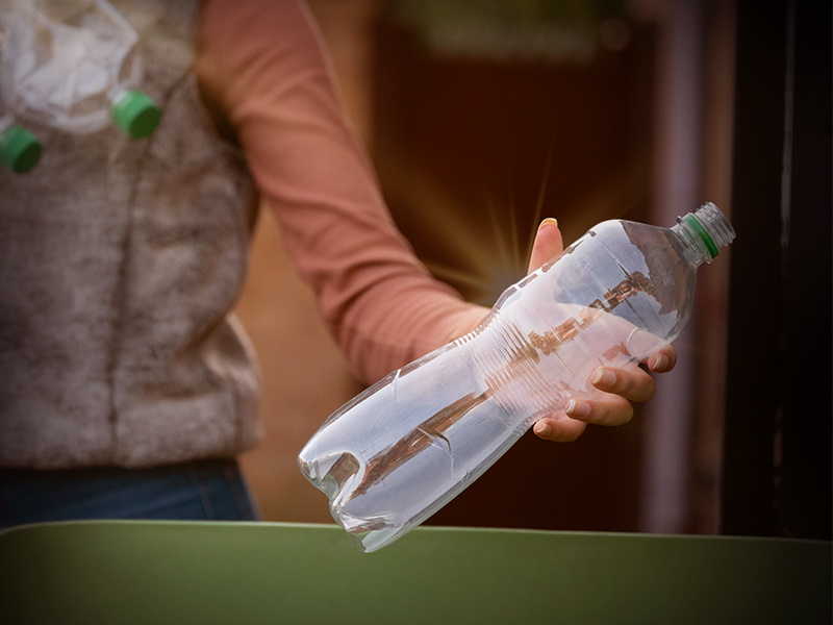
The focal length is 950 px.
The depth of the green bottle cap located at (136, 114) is 64 centimetres.
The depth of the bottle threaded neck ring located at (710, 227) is 50 centimetres.
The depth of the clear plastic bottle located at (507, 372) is 54 centimetres.
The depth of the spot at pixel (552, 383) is 55 centimetres.
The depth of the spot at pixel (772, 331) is 72 centimetres.
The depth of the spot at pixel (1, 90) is 69 centimetres.
